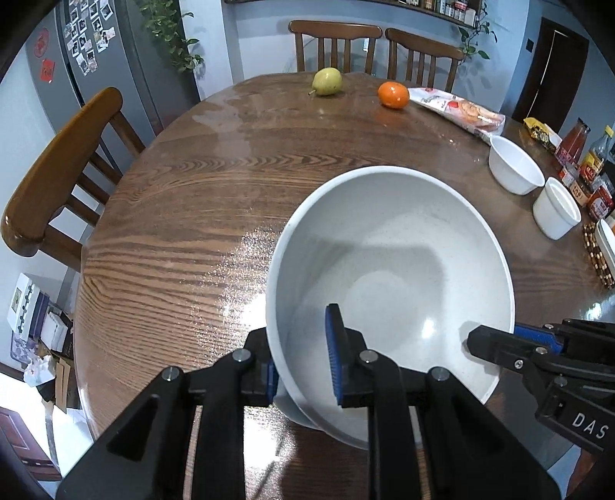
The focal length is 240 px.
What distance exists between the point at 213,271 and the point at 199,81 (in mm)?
1356

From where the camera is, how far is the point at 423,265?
0.15 m

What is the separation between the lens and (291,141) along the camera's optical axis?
0.29 m

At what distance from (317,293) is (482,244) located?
4.26 inches

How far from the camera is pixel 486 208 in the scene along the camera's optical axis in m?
0.24

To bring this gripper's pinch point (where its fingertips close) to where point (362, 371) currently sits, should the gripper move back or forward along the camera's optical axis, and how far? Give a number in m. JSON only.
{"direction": "back", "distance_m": 0.058}

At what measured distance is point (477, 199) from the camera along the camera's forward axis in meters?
0.24

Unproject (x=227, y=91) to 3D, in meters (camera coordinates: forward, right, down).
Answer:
(0.429, -0.188, -0.371)

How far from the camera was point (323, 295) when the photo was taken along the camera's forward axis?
134 millimetres

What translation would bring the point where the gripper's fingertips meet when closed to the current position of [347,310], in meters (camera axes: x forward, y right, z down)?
(0.010, 0.024, 0.001)

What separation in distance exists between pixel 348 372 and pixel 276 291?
40mm

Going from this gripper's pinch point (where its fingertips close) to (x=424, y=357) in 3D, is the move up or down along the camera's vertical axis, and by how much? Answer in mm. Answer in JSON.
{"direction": "down", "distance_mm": 33}

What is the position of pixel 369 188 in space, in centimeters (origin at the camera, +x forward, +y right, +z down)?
(12.1, 3.3, -3.4)

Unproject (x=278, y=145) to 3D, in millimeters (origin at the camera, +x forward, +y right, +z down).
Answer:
(290, -40, -142)

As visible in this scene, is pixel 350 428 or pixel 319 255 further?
pixel 319 255

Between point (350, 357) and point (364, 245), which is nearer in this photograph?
point (350, 357)

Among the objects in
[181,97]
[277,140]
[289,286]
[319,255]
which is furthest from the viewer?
[181,97]

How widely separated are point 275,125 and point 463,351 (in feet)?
1.18

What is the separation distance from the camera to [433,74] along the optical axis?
2.776 ft

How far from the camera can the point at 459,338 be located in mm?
122

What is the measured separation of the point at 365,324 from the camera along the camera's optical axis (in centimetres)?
14.0

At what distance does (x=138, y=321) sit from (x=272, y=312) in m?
0.17

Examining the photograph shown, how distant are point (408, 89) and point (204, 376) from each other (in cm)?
59.6

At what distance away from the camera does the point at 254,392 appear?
65 mm

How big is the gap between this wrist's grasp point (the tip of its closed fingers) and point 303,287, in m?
0.02

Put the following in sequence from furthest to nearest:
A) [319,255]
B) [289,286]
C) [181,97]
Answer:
[181,97]
[319,255]
[289,286]

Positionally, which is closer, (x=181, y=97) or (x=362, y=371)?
(x=362, y=371)
